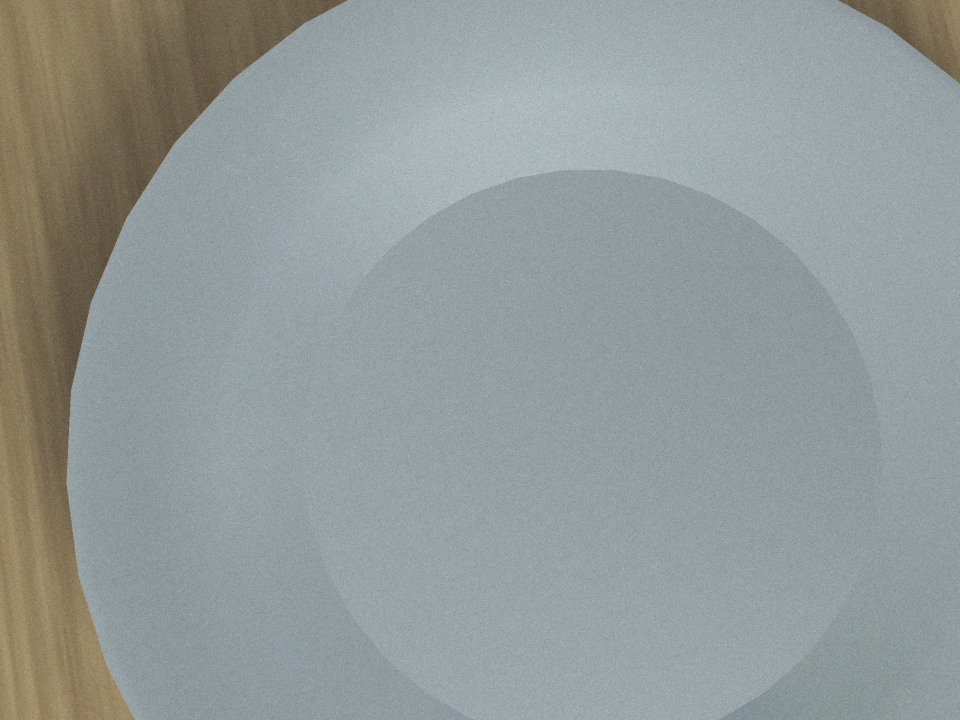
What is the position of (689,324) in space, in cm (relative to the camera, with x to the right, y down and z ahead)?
(4.9, -0.8, 37.3)

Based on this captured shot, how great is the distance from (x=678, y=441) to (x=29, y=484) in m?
0.152

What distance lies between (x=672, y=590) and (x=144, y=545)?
0.392 feet

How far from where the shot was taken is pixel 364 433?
36.9cm

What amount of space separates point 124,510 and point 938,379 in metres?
0.187

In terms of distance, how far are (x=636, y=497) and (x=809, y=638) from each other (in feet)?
0.166

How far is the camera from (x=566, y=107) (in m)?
0.377

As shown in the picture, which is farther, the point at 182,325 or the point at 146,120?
the point at 146,120

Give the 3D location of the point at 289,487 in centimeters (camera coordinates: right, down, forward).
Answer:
(-4.4, 2.9, 36.6)

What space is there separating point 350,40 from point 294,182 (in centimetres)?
3.5

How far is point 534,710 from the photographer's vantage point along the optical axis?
0.359m

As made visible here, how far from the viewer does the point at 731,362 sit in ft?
1.220

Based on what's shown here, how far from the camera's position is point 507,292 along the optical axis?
0.374 metres

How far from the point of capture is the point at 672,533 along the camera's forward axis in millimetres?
365

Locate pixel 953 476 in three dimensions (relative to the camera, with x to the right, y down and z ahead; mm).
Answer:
(108, 27, 362)

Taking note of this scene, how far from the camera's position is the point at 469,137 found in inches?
14.82

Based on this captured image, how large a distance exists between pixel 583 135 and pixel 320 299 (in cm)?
7.4

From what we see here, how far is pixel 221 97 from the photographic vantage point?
0.363 metres

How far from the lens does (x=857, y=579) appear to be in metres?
0.363
